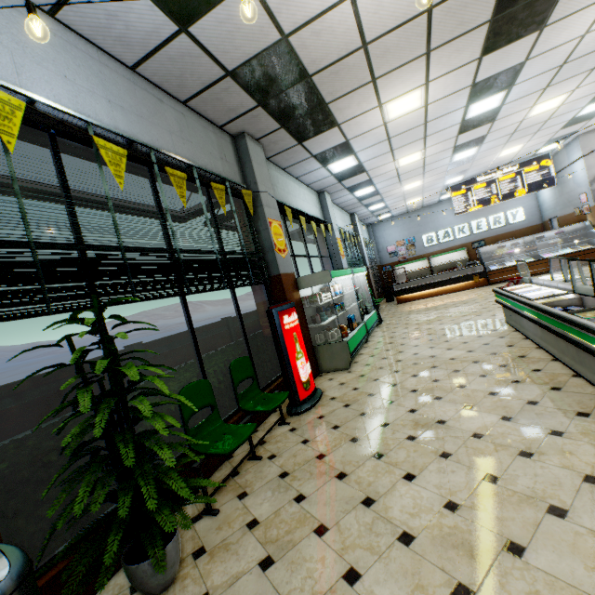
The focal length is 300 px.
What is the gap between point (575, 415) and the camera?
2861 millimetres

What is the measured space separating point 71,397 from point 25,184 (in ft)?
28.1

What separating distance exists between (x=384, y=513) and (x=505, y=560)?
2.56 feet

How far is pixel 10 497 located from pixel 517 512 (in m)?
3.49

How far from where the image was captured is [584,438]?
253cm

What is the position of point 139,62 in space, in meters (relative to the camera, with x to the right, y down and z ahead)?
(-1.93, -2.88, 3.65)

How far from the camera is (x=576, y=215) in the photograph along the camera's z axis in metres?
12.9

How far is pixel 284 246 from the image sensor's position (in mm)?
6137

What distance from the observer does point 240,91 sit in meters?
4.57

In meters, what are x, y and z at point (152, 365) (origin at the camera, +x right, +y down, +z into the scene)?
(-1.15, 0.54, 2.37)

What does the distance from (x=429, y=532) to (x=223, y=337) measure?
16.0 m

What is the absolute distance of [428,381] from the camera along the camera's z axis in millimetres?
4520

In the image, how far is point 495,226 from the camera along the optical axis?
17.3 meters

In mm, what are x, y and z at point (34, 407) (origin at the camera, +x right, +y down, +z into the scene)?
(-7752, 3252, 8781)

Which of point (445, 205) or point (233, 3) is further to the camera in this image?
point (445, 205)

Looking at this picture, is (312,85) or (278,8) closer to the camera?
(278,8)

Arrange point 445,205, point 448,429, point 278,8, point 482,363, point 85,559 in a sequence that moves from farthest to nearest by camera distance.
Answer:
point 445,205
point 482,363
point 278,8
point 448,429
point 85,559

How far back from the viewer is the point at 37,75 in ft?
8.77

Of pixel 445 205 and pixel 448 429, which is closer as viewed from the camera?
pixel 448 429

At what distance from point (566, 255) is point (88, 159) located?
625 inches

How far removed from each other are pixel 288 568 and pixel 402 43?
632 cm

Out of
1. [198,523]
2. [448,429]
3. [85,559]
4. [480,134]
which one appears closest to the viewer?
[85,559]

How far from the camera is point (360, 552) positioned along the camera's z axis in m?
2.00
